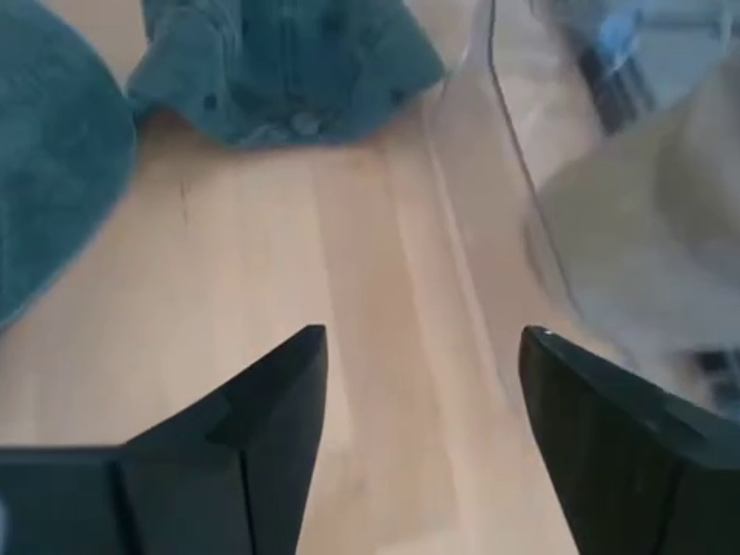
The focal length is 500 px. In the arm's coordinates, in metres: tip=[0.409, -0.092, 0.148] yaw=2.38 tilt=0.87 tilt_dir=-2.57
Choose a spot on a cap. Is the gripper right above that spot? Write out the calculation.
Cap: pixel (282, 71)
Spot straight below the gripper: (302, 458)
Error right in the image ≈ -0.033 m
Error up in the image ≈ 0.216 m
Image right, in the arm's axes = (cos(yaw), sin(yaw)) = (cos(2.38), sin(2.38)) = (-0.724, 0.690)
Image up, in the arm's axes = (-sin(yaw), cos(yaw)) = (-0.690, -0.724)
Move = error right × image right + error up × image up = -0.033 × (-0.724, 0.690) + 0.216 × (-0.690, -0.724) = (-0.125, -0.179) m
Goal = tip + move = (0.409, -0.092) + (-0.125, -0.179) = (0.284, -0.271) m
Length of the move = √((-0.125)² + (-0.179)²) = 0.218 m
Lined up (within 0.02 m)? 0.218 ≥ 0.02, so no
